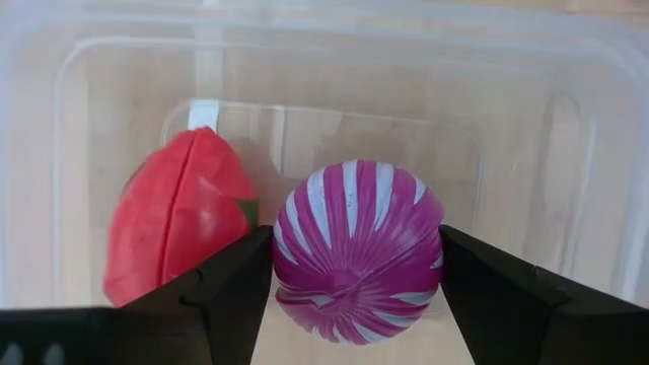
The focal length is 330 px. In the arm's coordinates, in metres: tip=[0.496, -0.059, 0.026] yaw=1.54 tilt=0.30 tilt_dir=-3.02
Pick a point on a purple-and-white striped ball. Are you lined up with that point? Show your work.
Purple-and-white striped ball: at (357, 243)
Spot straight below the gripper: (357, 243)
Offset right in the image ≈ -0.001 m
Offset up in the image ≈ 0.005 m
Image right, in the arm's axes = (cos(yaw), sin(yaw)) = (cos(1.54), sin(1.54)) = (0.031, 1.000)
Image up, in the arm's axes = (-sin(yaw), cos(yaw)) = (-1.000, 0.031)
Move = offset right * image right + offset up * image up = -0.001 * (0.031, 1.000) + 0.005 * (-1.000, 0.031) = (-0.005, -0.001) m
Goal = tip + move = (0.496, -0.059) + (-0.005, -0.001) = (0.491, -0.060) m
Length of the move = sqrt((-0.005)^2 + (-0.001)^2) = 0.005 m
Lined up (within 0.02 m)? 0.005 < 0.02, so yes
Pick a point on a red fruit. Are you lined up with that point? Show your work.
Red fruit: at (188, 207)
Spot straight below the gripper: (357, 243)
Offset right in the image ≈ -0.050 m
Offset up in the image ≈ 0.013 m
Image right, in the arm's axes = (cos(yaw), sin(yaw)) = (cos(1.54), sin(1.54)) = (0.031, 1.000)
Image up, in the arm's axes = (-sin(yaw), cos(yaw)) = (-1.000, 0.031)
Move = offset right * image right + offset up * image up = -0.050 * (0.031, 1.000) + 0.013 * (-1.000, 0.031) = (-0.015, -0.050) m
Goal = tip + move = (0.496, -0.059) + (-0.015, -0.050) = (0.481, -0.109) m
Length of the move = sqrt((-0.015)^2 + (-0.050)^2) = 0.052 m
Lined up (within 0.02 m)? 0.052 >= 0.02, so no
